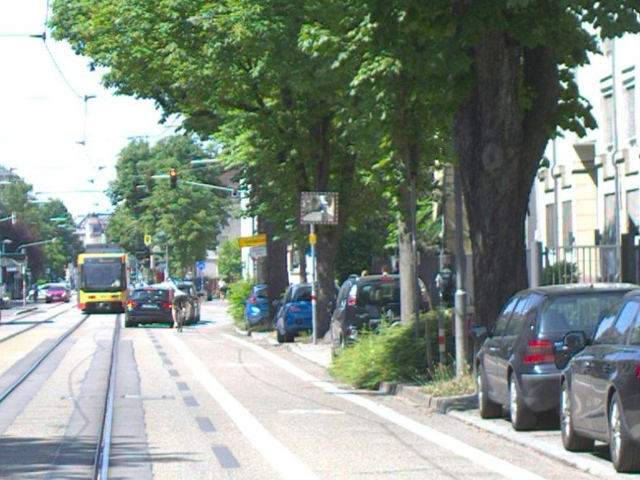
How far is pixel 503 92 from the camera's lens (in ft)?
116

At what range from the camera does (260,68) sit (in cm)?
6828

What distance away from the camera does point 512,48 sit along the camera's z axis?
35.2 meters

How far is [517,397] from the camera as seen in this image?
3117 cm

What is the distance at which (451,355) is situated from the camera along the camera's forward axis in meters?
41.8

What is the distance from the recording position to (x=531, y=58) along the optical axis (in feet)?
116

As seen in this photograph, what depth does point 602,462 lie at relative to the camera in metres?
23.8
